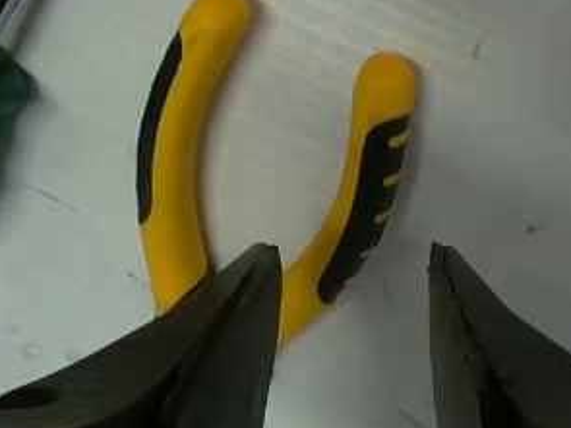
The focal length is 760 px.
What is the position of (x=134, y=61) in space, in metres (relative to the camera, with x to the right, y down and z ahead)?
(-0.034, -0.035, 0.178)

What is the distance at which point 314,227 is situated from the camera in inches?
7.11

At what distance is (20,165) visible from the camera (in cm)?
20.5

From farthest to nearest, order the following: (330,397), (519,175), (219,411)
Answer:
(330,397) → (519,175) → (219,411)

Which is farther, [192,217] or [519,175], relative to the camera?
[192,217]

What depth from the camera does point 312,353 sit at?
199 millimetres

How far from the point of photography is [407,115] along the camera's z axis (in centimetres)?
15.1

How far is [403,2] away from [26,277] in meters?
0.135

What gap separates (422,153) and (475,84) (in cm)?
2.0

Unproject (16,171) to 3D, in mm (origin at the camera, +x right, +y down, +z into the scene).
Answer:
(-69, -11, 206)

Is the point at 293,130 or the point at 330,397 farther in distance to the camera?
the point at 330,397

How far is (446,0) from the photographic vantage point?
14.6 cm

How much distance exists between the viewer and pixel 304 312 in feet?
0.590

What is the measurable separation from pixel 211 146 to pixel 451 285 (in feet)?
0.265

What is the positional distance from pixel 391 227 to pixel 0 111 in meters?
0.094

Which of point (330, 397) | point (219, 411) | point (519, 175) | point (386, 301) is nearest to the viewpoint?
point (219, 411)

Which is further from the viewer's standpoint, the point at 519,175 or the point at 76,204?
the point at 76,204

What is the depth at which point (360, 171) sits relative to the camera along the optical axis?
0.157 meters

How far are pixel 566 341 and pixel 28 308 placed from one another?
14.9 centimetres

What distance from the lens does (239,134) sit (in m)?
0.177

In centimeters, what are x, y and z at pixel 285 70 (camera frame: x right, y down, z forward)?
(0.0, -3.1, 16.5)

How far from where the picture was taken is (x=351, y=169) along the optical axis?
0.160 metres
